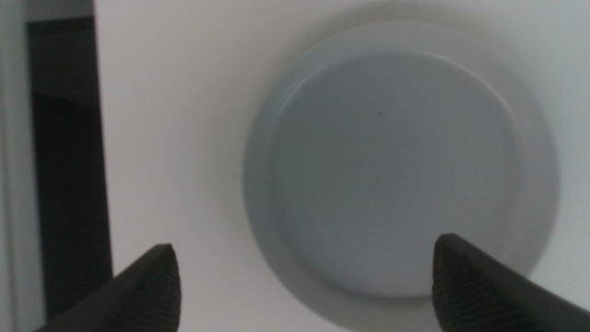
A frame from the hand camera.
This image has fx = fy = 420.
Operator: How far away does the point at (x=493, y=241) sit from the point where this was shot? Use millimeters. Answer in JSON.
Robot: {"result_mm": 256}
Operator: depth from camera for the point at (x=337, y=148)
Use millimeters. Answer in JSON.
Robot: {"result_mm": 264}
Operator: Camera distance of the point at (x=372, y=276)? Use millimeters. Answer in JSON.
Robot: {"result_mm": 260}
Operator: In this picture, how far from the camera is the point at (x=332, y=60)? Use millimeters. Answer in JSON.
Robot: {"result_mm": 263}
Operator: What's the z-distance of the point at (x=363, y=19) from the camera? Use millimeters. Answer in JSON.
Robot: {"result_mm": 265}
